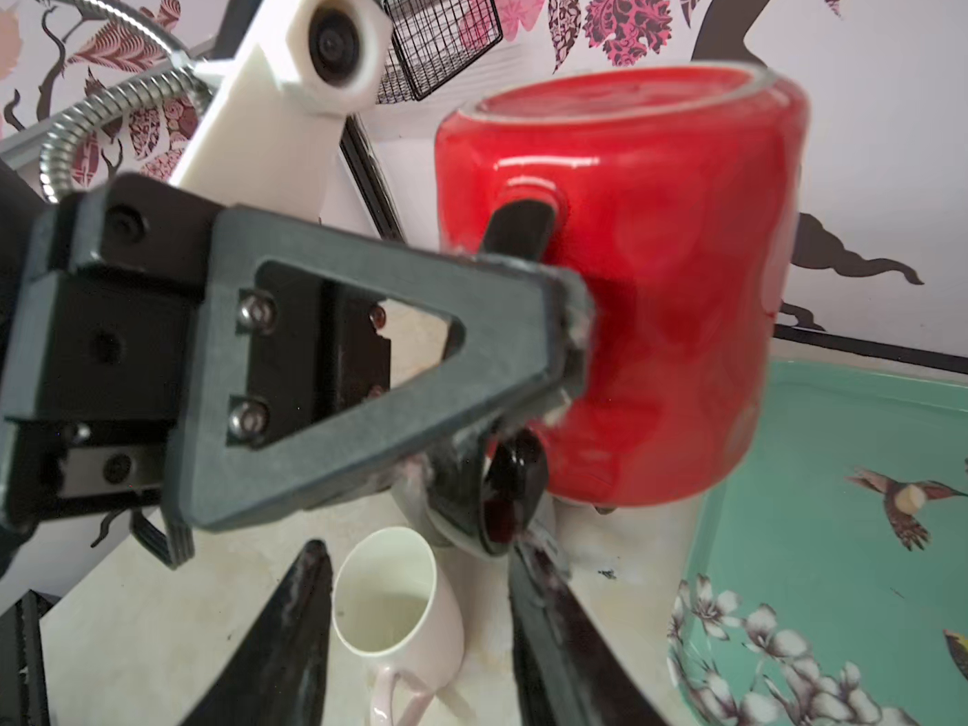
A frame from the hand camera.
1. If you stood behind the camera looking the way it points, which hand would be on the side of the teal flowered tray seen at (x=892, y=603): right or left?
right
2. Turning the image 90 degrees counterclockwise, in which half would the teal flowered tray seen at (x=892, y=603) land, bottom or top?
top
